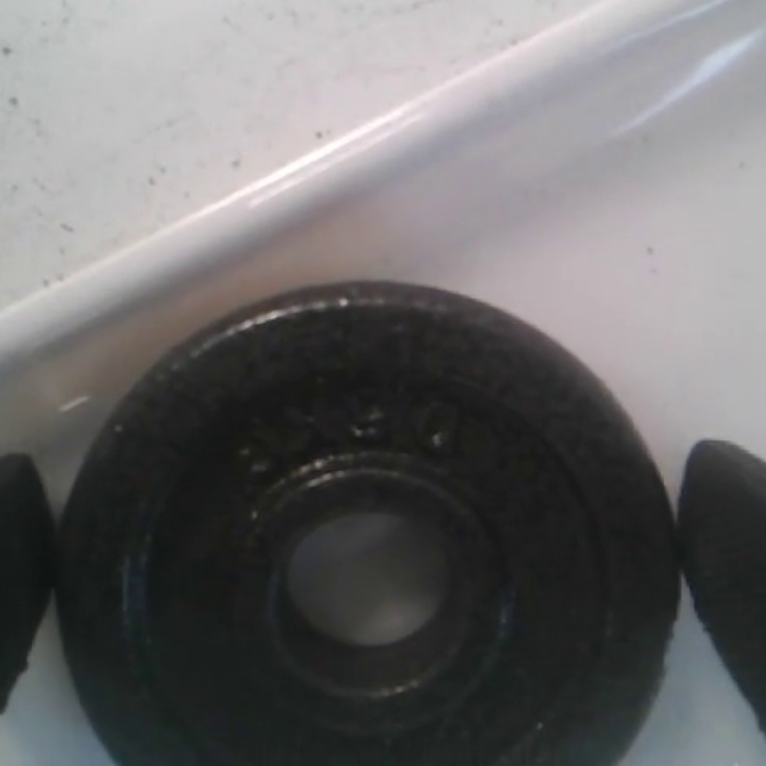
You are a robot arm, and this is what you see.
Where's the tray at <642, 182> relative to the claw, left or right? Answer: Right.
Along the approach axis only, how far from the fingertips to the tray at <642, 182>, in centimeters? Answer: 2.2 cm.
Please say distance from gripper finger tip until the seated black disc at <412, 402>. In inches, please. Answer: 1.3 in.
